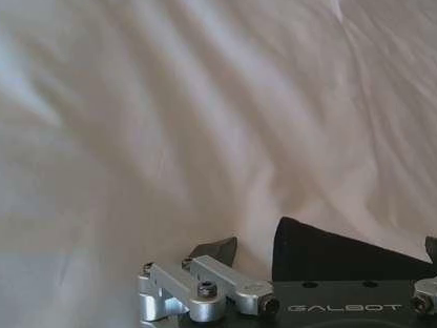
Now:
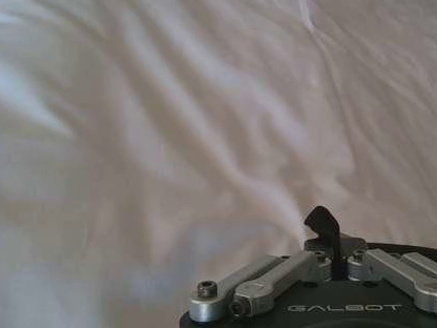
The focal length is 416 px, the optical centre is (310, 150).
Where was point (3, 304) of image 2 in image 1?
out of view
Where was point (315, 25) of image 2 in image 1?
[345, 14]
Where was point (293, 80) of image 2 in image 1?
[319, 75]
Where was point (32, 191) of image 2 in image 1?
out of view
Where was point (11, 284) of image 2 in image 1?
out of view
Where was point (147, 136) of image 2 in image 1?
[150, 130]
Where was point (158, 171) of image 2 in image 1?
[159, 178]
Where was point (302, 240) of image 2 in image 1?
hidden
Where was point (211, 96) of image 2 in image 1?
[228, 86]
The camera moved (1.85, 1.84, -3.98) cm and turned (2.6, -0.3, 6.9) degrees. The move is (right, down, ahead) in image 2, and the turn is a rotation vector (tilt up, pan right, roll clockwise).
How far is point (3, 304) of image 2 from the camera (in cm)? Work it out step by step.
In image 1: out of view, so can't triangulate
Depth ≈ 14.9 cm
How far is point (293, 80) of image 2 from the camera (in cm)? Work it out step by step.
In image 1: (319, 75)
Lens distortion: small
With the camera's turn undone = (319, 75) rotated by (-2.6, 0.3, -6.9) degrees = (313, 94)
Disparity in x = 313 - 293 = 20 px
Pixels from centre = 313 - 310 = 3 px
Depth = (focal length * move right - pixels from centre * move ahead) / disparity = (416 * 1.85 - 3 * (-3.98)) / 20 = (769.6 - (-11.94)) / 20 = 781.54 / 20 = 39.1 cm
